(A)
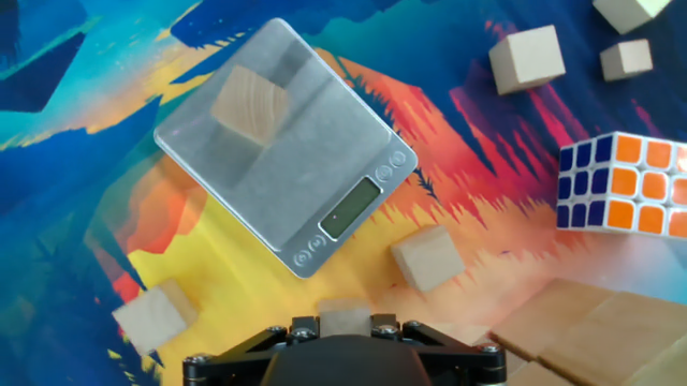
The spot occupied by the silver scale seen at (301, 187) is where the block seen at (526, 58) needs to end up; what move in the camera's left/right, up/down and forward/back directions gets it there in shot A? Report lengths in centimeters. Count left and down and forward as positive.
13.5, 7.8, 0.0

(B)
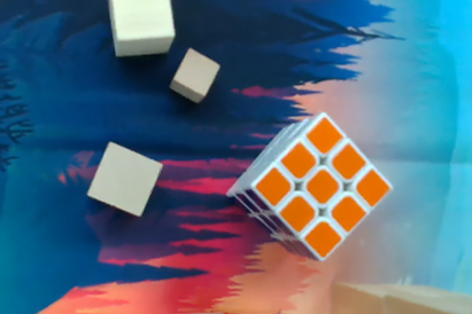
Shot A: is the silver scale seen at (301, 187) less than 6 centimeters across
no

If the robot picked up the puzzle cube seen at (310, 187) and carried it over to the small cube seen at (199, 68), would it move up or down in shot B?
up

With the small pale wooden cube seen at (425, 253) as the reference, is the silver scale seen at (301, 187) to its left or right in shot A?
left

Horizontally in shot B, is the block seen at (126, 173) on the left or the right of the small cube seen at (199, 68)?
left

